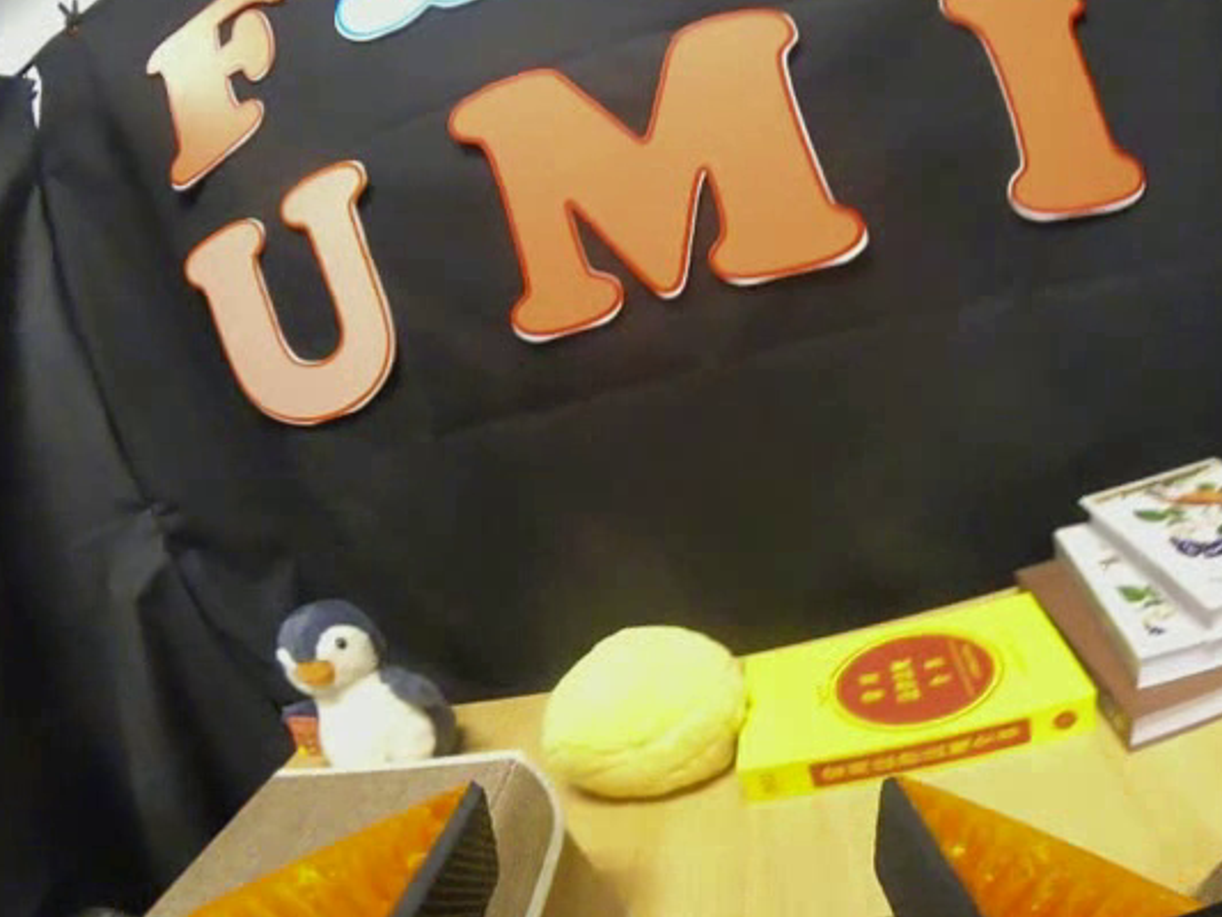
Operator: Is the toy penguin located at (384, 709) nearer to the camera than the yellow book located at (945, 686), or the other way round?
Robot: the yellow book
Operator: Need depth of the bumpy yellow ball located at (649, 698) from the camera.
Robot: around 0.537 meters
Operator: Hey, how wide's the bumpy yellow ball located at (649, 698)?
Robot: around 0.153 meters
